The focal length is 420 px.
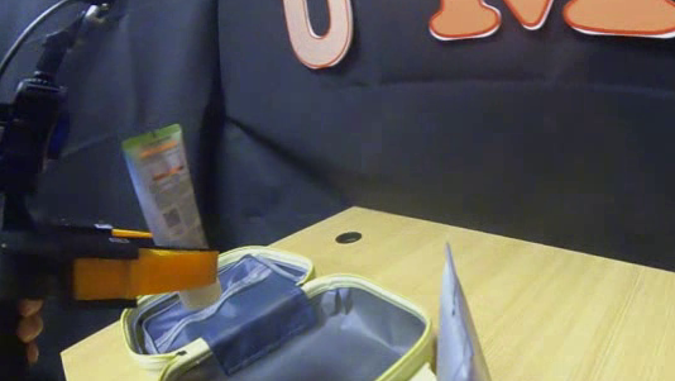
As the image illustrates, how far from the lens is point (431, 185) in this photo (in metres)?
0.762

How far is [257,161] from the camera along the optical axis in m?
1.225

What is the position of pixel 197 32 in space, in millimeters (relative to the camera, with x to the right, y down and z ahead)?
(-441, -544, 1113)

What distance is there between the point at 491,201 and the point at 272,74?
2.065 ft

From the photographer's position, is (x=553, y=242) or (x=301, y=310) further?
(x=553, y=242)

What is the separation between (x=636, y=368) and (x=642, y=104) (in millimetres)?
365

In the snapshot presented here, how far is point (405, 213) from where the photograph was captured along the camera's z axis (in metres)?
0.854

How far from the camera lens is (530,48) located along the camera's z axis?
0.498 meters

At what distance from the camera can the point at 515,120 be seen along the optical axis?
0.569m

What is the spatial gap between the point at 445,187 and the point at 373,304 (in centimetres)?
34.4

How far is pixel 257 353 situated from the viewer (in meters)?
0.446

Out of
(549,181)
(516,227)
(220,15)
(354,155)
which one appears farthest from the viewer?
(220,15)

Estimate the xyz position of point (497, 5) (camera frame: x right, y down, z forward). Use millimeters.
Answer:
(193, -304, 503)

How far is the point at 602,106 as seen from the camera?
45.5cm

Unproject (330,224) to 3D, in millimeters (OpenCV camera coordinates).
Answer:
(-15, 87, 971)

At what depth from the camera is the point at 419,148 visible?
0.743 metres

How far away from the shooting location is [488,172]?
65.2 centimetres

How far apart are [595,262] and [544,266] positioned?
83 millimetres

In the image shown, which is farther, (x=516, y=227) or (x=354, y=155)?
(x=354, y=155)

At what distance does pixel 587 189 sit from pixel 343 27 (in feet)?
1.777

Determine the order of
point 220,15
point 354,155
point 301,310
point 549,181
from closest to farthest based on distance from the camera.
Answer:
point 301,310 < point 549,181 < point 354,155 < point 220,15

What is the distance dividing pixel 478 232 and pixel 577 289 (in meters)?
0.266

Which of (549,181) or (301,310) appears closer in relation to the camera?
(301,310)
